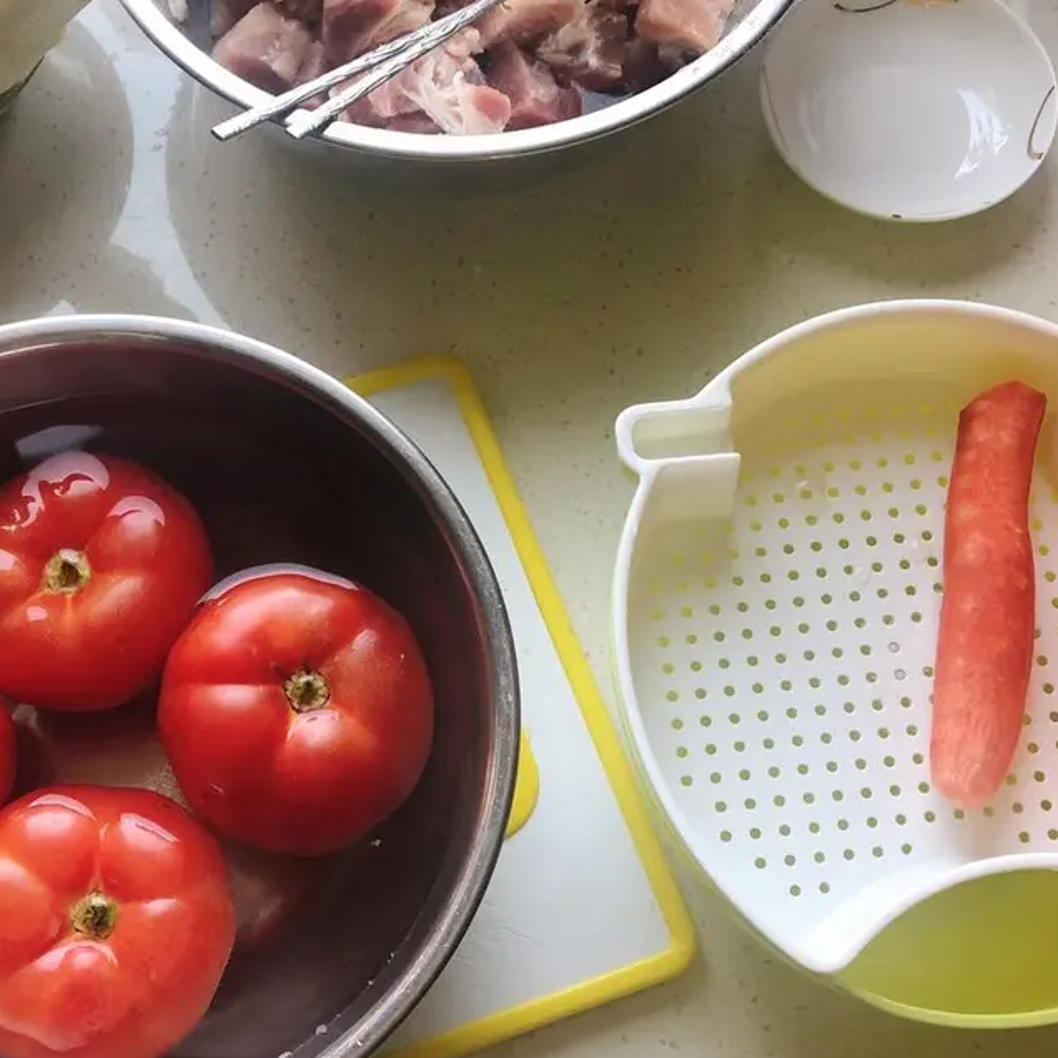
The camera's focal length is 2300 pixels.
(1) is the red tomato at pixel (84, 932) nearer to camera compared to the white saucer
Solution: Yes.
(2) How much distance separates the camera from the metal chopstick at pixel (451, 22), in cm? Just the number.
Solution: 72.3
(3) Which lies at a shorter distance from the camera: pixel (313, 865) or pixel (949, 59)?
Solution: pixel (313, 865)
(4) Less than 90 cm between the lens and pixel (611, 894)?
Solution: Yes.
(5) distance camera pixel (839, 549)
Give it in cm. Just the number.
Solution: 71.9
